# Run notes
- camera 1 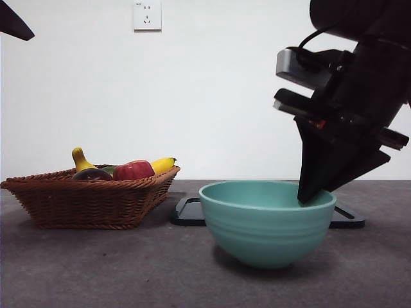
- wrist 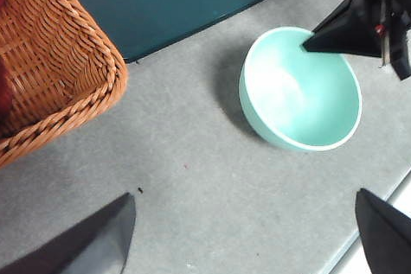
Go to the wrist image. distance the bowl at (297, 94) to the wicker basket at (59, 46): 23.0 centimeters.
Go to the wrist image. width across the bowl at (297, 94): 12.0 centimeters.
